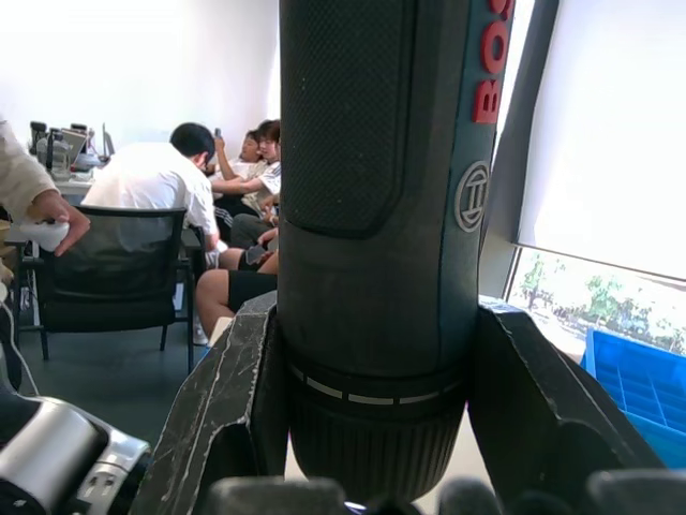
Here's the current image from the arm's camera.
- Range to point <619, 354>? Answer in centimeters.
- About 67.2 cm from the camera.
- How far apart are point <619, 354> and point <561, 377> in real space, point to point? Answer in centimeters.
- I get 75.0 cm.
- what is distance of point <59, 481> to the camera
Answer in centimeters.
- About 23.6 cm from the camera.
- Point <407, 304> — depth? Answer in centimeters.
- It's 6.8 cm away.
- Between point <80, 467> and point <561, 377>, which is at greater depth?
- I think point <80, 467>.
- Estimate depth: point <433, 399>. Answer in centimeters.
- It's about 7.7 cm away.
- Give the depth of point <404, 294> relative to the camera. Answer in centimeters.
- Roughly 6.8 cm.
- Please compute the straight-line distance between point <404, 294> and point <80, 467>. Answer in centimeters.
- It's about 27.6 cm.
